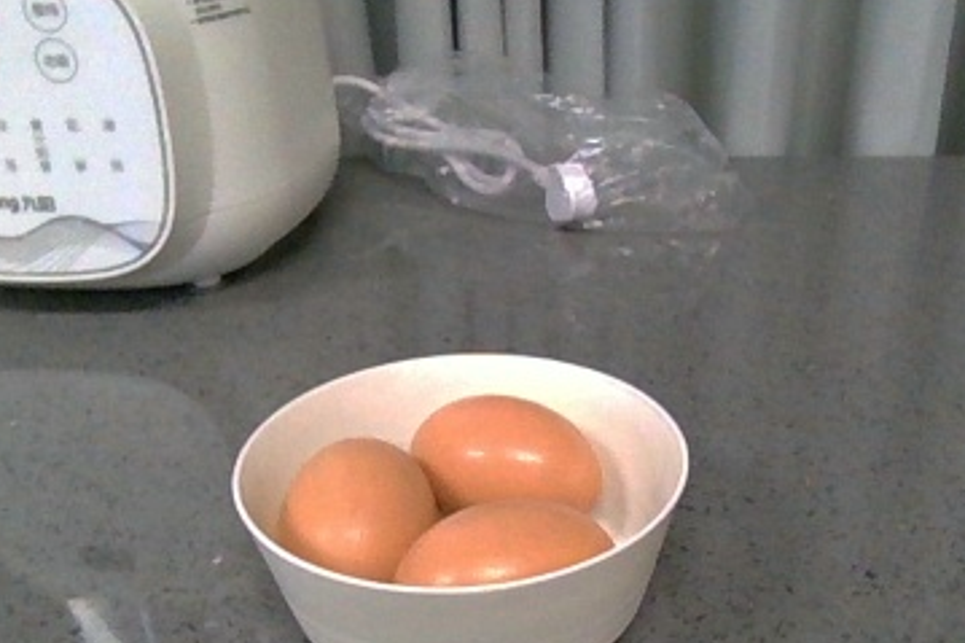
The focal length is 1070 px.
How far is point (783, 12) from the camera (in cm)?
66.6
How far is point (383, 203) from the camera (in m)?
0.621
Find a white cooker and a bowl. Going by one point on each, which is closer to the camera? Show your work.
White cooker: pixel (52, 41), depth ≈ 40.8 cm
Bowl: pixel (460, 520), depth ≈ 26.0 cm
Depths: 26.0 < 40.8
Closer to the camera: bowl
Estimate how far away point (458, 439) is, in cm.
30.2
